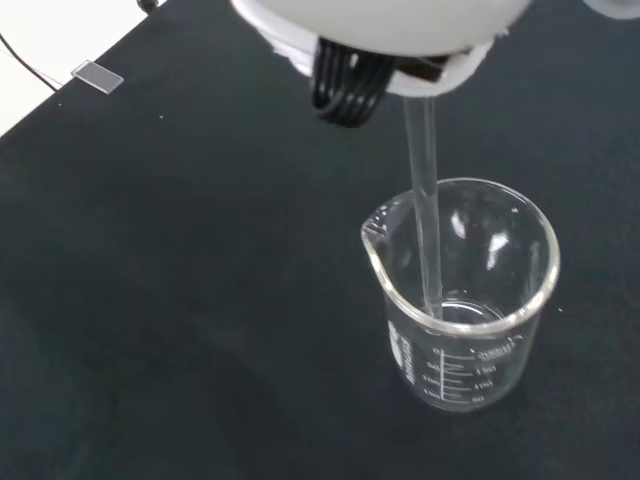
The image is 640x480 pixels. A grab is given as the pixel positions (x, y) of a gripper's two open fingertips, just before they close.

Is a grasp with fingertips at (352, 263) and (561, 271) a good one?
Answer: Yes

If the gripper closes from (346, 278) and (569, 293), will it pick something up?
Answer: Yes

